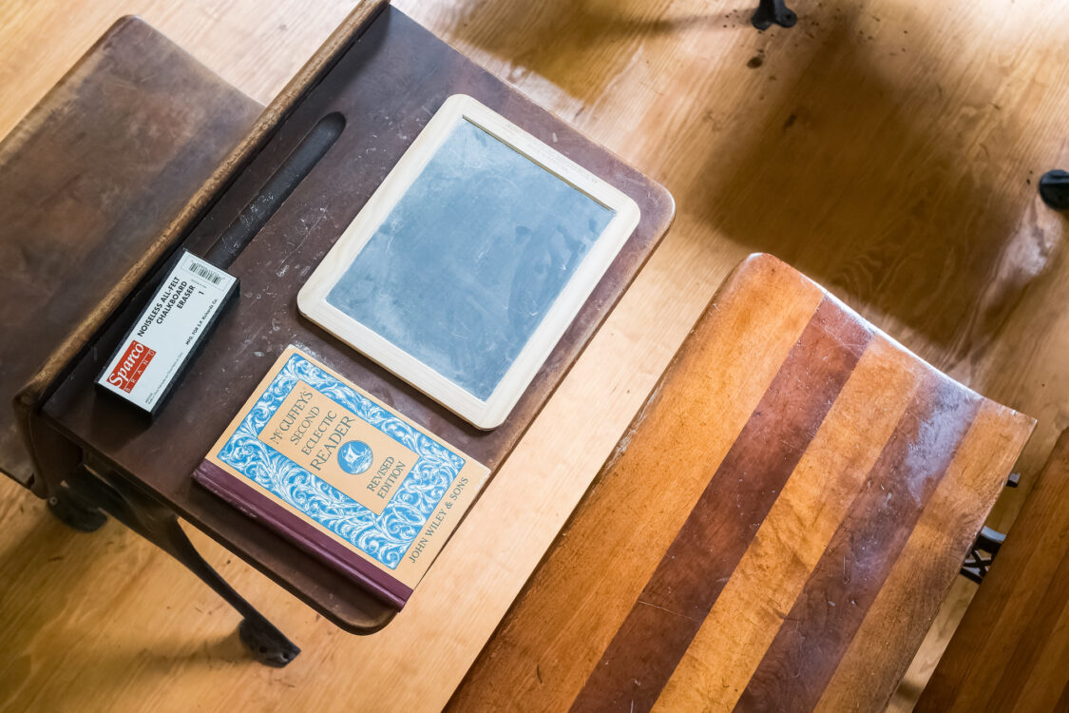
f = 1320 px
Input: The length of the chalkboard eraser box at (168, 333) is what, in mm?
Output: 121 mm.
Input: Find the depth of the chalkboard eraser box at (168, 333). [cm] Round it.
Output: 99 cm.
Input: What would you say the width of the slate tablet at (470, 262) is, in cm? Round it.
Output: 19 cm.
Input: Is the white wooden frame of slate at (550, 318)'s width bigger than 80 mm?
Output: Yes.
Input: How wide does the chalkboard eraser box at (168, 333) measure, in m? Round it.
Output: 0.05 m.
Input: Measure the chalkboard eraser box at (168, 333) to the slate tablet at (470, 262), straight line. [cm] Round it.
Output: 24 cm.
